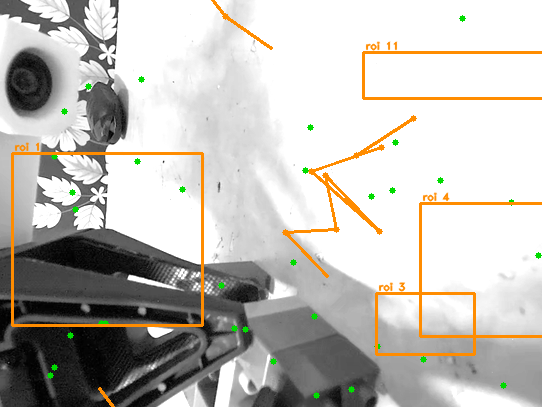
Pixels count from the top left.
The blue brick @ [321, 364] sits 12 millimetres from the gripper's fingertips.
